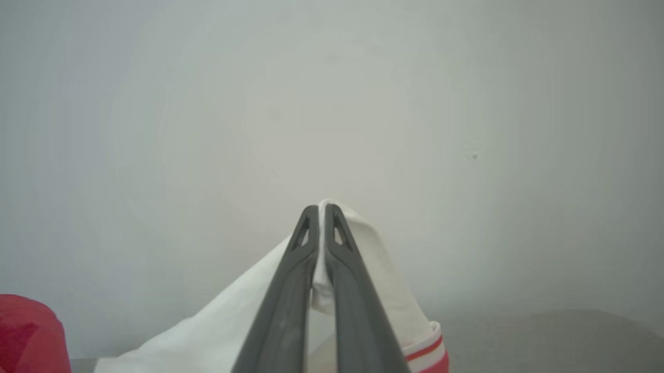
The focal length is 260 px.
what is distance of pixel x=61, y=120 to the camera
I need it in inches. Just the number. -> 18.8
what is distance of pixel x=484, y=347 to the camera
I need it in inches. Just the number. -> 10.6
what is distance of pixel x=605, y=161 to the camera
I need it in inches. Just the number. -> 15.8
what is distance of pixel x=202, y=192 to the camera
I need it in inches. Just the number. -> 19.4
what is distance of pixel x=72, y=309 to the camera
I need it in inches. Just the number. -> 24.6
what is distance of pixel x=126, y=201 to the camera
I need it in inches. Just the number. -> 20.3
